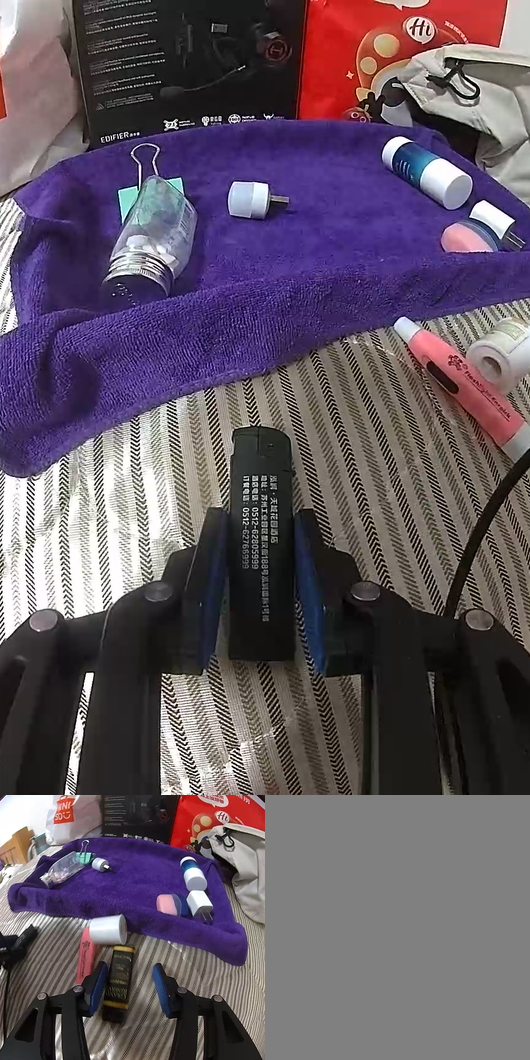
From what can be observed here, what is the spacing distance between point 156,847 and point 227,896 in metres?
0.176

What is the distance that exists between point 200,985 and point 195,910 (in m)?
0.091

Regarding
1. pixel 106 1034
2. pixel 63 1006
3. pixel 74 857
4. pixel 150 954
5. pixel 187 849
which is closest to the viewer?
pixel 63 1006

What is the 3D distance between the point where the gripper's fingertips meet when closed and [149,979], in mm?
23

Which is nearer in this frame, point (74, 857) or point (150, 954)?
point (150, 954)

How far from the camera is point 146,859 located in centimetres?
23.5

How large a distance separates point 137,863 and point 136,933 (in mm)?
156

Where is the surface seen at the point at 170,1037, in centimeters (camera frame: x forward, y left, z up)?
(8.2, -3.8, -10.4)

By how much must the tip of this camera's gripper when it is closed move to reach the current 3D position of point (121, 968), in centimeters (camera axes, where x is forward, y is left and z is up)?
(-1.5, 0.9, 0.5)

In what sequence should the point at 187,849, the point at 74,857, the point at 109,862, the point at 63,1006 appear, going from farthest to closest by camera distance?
the point at 187,849
the point at 109,862
the point at 74,857
the point at 63,1006

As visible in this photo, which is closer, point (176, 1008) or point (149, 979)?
point (176, 1008)

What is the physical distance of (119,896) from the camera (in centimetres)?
16.9

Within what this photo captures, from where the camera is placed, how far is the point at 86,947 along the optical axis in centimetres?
12.0

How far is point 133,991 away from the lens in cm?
10.9

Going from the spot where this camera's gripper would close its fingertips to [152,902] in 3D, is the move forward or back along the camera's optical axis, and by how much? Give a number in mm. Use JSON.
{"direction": "forward", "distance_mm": 39}

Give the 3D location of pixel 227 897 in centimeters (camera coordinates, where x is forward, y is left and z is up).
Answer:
(14.4, -14.2, 4.7)

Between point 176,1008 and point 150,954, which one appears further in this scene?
point 150,954

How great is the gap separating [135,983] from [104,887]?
0.141 metres

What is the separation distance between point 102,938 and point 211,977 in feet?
0.423

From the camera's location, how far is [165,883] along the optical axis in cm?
19.1

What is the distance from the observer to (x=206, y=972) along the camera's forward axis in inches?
4.68

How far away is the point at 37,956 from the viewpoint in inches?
4.72

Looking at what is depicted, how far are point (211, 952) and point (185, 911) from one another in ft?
0.199

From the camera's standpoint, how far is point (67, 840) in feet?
0.990

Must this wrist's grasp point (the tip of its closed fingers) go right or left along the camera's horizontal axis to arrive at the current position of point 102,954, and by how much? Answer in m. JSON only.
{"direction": "left", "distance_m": 0.031}

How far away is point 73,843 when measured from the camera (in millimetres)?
232

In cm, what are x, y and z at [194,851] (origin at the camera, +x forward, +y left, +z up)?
(24.3, -15.5, 19.1)
